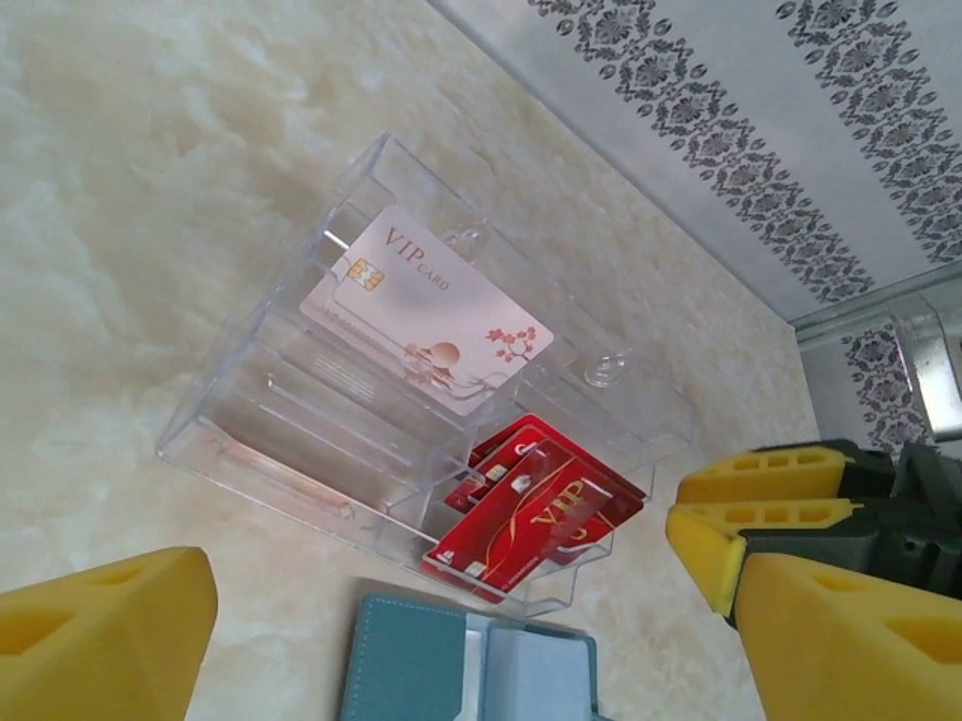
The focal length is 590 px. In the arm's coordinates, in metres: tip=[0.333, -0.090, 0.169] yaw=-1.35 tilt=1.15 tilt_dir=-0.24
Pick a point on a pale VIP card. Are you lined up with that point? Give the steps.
Pale VIP card: pixel (426, 308)
Going straight down, the gripper lands at: (144, 632)
Error right in the image ≈ 0.048 m
Error up in the image ≈ 0.111 m
Image right, in the arm's axes = (cos(yaw), sin(yaw)) = (cos(-1.35), sin(-1.35)) = (0.219, -0.976)
Image up, in the arm's axes = (-sin(yaw), cos(yaw)) = (0.976, 0.219)
Move = error right × image right + error up × image up = 0.048 × (0.219, -0.976) + 0.111 × (0.976, 0.219) = (0.119, -0.023) m
New position = tip + move = (0.333, -0.090) + (0.119, -0.023) = (0.452, -0.113) m
Distance to move = √(0.119² + (-0.023)²) = 0.121 m
Lined up (within 0.02 m)? 0.121 ≥ 0.02, so no
